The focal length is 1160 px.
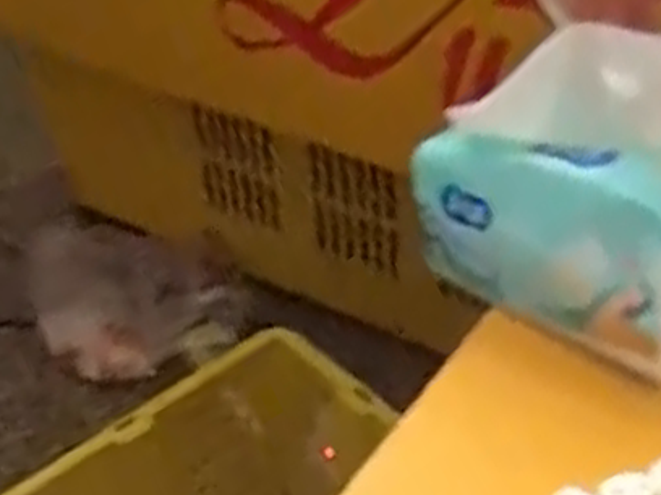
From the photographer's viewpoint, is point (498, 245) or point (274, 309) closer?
point (498, 245)

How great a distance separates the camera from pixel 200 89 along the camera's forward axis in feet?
3.589

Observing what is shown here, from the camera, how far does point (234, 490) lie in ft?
3.068

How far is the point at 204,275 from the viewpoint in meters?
1.230

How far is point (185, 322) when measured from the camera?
4.048 feet

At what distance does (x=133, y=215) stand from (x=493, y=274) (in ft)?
2.477

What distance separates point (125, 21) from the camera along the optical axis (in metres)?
0.985

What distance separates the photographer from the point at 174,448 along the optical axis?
0.901 m

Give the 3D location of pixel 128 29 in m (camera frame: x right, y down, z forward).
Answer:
(-0.170, -0.184, 0.997)

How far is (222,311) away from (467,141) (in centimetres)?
73.7

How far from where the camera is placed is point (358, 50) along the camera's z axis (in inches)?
38.79

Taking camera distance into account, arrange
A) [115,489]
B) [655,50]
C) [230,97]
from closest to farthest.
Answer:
[655,50] < [115,489] < [230,97]

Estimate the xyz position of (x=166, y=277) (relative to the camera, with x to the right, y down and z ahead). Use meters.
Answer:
(-0.174, 0.032, 1.232)

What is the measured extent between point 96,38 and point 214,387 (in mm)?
323

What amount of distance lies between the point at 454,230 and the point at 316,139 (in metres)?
0.564

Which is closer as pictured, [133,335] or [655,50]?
[655,50]

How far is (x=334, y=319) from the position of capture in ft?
4.199

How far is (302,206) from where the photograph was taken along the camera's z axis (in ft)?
3.797

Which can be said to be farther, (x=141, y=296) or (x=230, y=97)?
(x=141, y=296)

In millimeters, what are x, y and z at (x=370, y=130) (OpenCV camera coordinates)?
(37, -107, 1067)

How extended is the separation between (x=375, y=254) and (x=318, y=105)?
20.2 centimetres

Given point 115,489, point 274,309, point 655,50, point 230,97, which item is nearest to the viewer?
point 655,50

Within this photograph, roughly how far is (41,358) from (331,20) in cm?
55.1
